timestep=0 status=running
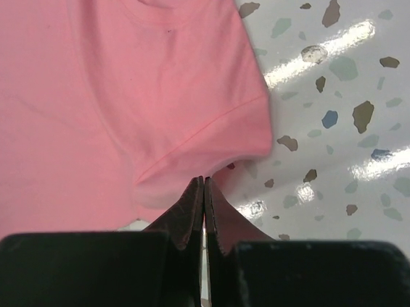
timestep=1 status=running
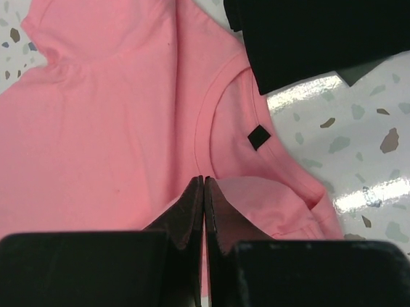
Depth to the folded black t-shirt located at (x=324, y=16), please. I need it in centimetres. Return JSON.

{"value_cm": 22.4}

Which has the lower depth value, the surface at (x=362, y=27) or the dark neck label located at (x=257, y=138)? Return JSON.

{"value": "surface at (x=362, y=27)"}

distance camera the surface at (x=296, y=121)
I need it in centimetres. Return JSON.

{"value_cm": 26.7}

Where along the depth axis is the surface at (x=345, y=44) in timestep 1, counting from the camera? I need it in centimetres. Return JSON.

{"value_cm": 22.7}

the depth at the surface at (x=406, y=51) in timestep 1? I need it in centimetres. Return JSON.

{"value_cm": 23.3}

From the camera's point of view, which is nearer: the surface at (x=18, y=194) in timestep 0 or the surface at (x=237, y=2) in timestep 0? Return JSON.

{"value": "surface at (x=237, y=2) in timestep 0"}

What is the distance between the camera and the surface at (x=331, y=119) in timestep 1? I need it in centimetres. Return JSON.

{"value_cm": 25.8}

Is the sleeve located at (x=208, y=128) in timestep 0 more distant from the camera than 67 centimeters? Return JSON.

{"value": false}

